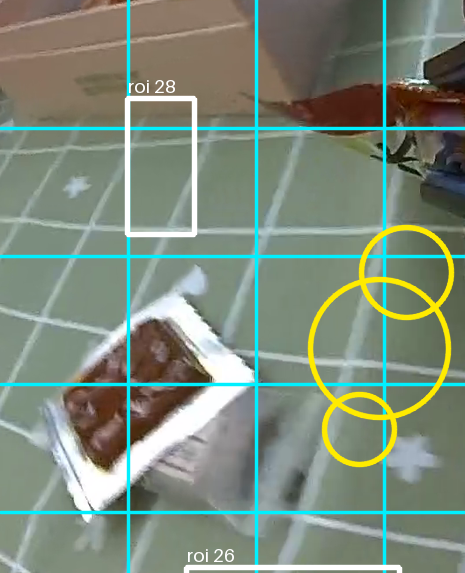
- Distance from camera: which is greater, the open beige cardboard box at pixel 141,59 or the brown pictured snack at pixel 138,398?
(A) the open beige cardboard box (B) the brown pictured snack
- A
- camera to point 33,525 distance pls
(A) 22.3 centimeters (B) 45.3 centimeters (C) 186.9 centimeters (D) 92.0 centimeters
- A
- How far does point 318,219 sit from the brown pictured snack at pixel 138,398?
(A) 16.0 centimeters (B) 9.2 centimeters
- B
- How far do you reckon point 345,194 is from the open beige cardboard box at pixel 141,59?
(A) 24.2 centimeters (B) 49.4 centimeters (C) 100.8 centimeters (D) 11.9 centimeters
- D
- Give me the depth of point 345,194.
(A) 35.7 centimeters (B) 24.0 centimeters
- B
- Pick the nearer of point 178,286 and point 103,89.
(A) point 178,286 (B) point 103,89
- A
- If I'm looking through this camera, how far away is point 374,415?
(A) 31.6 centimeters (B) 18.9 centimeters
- B
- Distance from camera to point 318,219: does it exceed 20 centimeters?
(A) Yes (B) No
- A
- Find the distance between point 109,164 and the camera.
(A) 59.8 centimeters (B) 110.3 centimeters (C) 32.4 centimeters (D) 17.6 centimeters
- C
